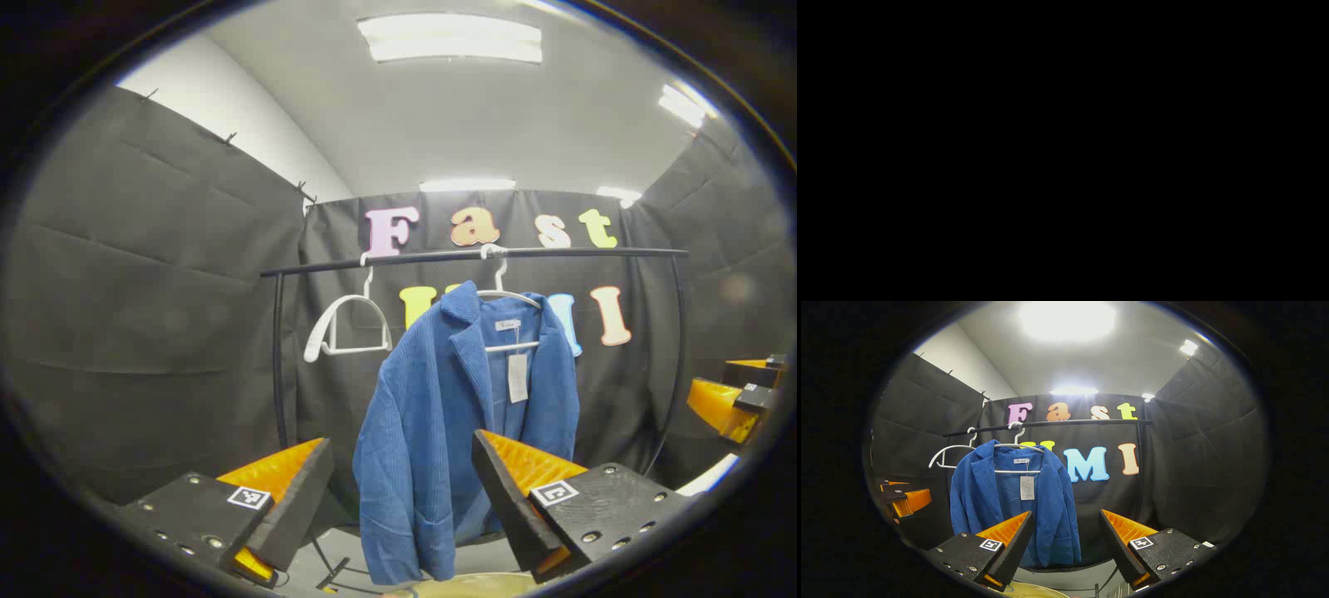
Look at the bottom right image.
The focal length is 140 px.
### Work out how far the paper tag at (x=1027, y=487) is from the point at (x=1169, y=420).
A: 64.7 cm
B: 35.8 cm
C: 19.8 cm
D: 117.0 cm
D

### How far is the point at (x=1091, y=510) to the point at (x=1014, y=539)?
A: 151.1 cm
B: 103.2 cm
B

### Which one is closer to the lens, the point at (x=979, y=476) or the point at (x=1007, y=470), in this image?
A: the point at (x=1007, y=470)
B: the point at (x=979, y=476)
B

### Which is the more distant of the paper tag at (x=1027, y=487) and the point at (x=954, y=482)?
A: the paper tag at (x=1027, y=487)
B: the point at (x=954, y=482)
A

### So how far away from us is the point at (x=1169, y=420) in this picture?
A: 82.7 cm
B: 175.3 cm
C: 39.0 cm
A

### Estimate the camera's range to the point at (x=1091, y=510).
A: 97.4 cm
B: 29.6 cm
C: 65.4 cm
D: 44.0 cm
A

